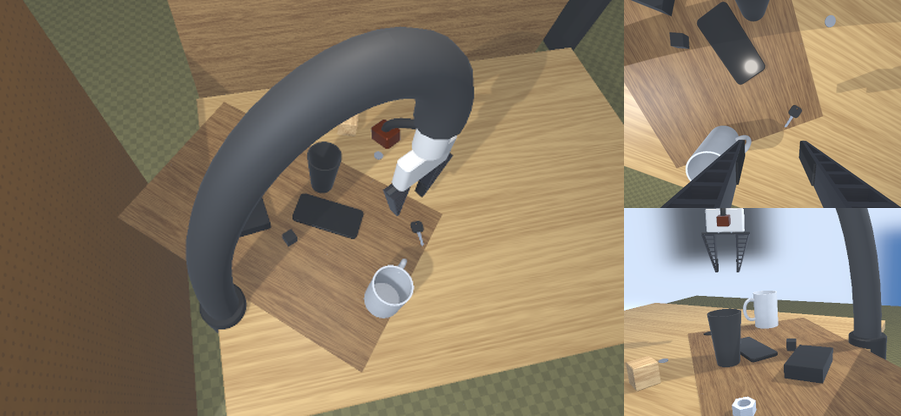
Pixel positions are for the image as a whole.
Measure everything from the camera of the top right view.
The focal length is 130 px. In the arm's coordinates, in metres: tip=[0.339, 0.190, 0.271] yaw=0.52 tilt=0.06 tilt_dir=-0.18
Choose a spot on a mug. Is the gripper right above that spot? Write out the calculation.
Mug: pixel (714, 146)
Going straight down, the gripper lands at: (763, 105)
Gap right in the image ≈ -0.087 m
Gap up in the image ≈ -0.052 m
Image right, in the arm's axes = (cos(yaw), sin(yaw)) = (cos(0.52), sin(0.52)) = (0.868, 0.497)
Image up, in the arm's axes = (-sin(yaw), cos(yaw)) = (-0.497, 0.868)
Move = gap right × image right + gap up × image up = -0.087 × (0.868, 0.497) + (-0.052) × (-0.497, 0.868) = (-0.050, -0.088) m
New position = tip + move = (0.339, 0.190) + (-0.050, -0.088) = (0.289, 0.102) m
Length of the move = √((-0.050)² + (-0.088)²) = 0.101 m
Lined up (within 0.02 m)? 0.101 ≥ 0.02, so no
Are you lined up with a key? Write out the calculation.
Key: pixel (793, 113)
Going straight down, the gripper lands at: (763, 105)
Gap right in the image ≈ 0.071 m
Gap up in the image ≈ -0.019 m
Image right, in the arm's axes = (cos(yaw), sin(yaw)) = (cos(0.52), sin(0.52)) = (0.868, 0.497)
Image up, in the arm's axes = (-sin(yaw), cos(yaw)) = (-0.497, 0.868)
Move = gap right × image right + gap up × image up = 0.071 × (0.868, 0.497) + (-0.019) × (-0.497, 0.868) = (0.071, 0.019) m
New position = tip + move = (0.339, 0.190) + (0.071, 0.019) = (0.410, 0.209) m
Length of the move = √(0.071² + 0.019²) = 0.073 m
Lined up (within 0.02 m)? 0.073 ≥ 0.02, so no
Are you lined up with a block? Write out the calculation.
Block: pixel (679, 40)
Going straight down, the gripper lands at: (763, 105)
Gap right in the image ≈ -0.161 m
Gap up in the image ≈ 0.130 m
Image right, in the arm's axes = (cos(yaw), sin(yaw)) = (cos(0.52), sin(0.52)) = (0.868, 0.497)
Image up, in the arm's axes = (-sin(yaw), cos(yaw)) = (-0.497, 0.868)
Move = gap right × image right + gap up × image up = -0.161 × (0.868, 0.497) + 0.130 × (-0.497, 0.868) = (-0.204, 0.033) m
New position = tip + move = (0.339, 0.190) + (-0.204, 0.033) = (0.135, 0.223) m
Length of the move = √((-0.204)² + 0.033²) = 0.207 m
Lined up (within 0.02 m)? 0.207 ≥ 0.02, so no
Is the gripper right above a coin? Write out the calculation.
Coin: pixel (830, 21)
Going straight down, the gripper lands at: (763, 105)
Gap right in the image ≈ 0.134 m
Gap up in the image ≈ 0.178 m
Image right, in the arm's axes = (cos(yaw), sin(yaw)) = (cos(0.52), sin(0.52)) = (0.868, 0.497)
Image up, in the arm's axes = (-sin(yaw), cos(yaw)) = (-0.497, 0.868)
Move = gap right × image right + gap up × image up = 0.134 × (0.868, 0.497) + 0.178 × (-0.497, 0.868) = (0.028, 0.221) m
New position = tip + move = (0.339, 0.190) + (0.028, 0.221) = (0.367, 0.411) m
Length of the move = √(0.028² + 0.221²) = 0.223 m
Lined up (within 0.02 m)? 0.223 ≥ 0.02, so no
